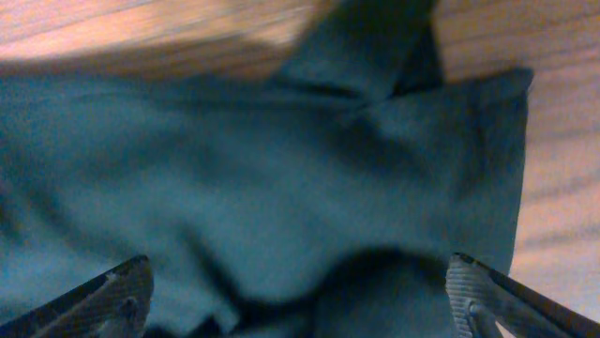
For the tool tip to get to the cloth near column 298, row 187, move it 0 mm to the right, 13 mm up and 37 mm forward.
